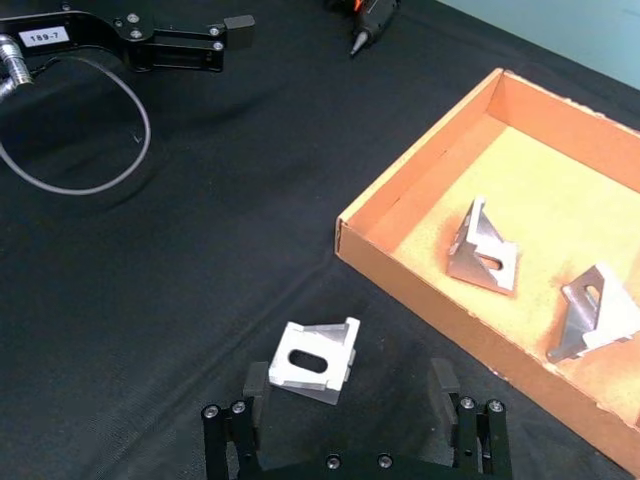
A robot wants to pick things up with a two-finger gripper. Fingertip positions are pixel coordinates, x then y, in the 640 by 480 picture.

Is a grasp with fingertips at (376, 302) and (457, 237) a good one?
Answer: No

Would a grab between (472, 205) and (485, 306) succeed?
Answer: Yes

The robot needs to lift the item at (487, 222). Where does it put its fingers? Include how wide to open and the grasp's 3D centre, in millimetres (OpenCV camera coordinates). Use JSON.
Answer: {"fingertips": [[438, 284], [497, 215]], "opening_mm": 71, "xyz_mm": [94, 5, 246]}

